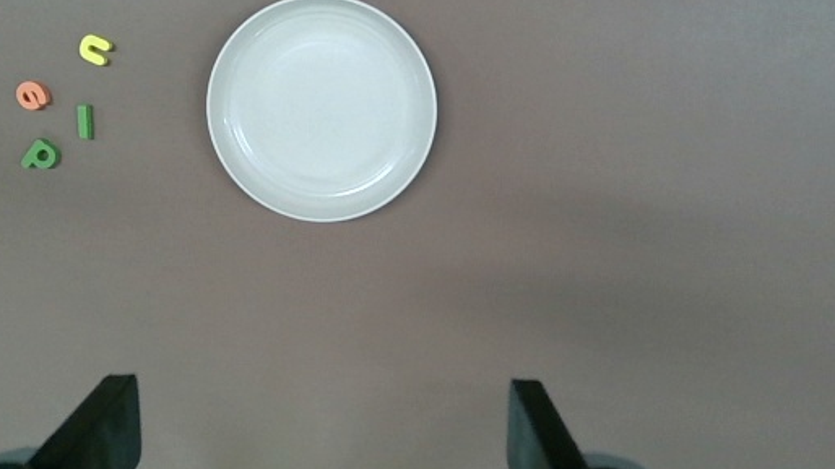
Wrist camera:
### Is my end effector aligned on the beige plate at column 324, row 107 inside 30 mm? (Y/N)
N

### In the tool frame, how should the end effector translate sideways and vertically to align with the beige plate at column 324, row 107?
Go 27 mm to the left and 64 mm up.

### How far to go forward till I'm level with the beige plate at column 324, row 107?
Close to 410 mm.

